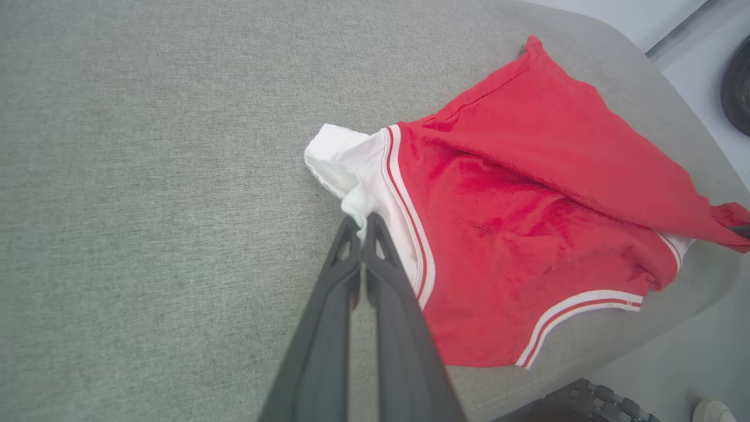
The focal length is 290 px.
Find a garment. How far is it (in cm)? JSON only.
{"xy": [542, 211], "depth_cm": 23.6}
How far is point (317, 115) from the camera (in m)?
0.226
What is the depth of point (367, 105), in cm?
24.3
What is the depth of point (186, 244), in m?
0.167
